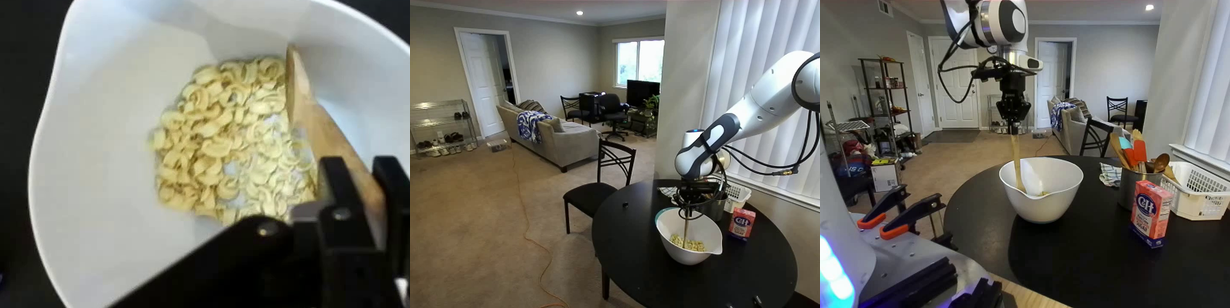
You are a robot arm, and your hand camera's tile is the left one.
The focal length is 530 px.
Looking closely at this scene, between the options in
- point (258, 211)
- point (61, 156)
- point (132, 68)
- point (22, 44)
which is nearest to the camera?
point (61, 156)

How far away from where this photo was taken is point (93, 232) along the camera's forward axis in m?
0.391

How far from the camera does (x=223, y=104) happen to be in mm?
447

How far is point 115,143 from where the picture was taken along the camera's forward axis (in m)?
0.420

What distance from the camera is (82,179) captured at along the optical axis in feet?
1.265

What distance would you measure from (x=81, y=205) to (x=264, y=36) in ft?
0.571

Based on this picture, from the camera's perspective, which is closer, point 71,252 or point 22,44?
point 71,252

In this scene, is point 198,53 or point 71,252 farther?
point 198,53

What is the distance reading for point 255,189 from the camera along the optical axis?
44.0 centimetres

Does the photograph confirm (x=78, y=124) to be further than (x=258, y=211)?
No

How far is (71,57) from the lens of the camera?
33.0cm

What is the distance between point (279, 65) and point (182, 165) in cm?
11.6

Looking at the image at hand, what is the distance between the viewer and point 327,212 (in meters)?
0.127

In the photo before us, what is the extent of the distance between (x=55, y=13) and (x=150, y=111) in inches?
5.17

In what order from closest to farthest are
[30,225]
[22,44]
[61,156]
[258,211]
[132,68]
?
[61,156]
[132,68]
[258,211]
[22,44]
[30,225]

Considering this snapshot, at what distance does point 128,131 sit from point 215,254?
1.069 feet

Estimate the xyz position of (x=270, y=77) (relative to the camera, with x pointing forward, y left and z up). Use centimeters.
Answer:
(42.0, -5.3, 6.1)

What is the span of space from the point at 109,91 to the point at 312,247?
29.0 cm

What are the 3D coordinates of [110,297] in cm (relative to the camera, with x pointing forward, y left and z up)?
(38.6, 6.5, -10.1)

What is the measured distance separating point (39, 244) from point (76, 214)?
0.036 meters

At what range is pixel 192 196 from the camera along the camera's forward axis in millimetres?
455

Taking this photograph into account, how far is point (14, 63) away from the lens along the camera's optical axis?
503 millimetres

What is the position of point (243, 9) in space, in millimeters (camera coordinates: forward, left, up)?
(322, -24, 89)
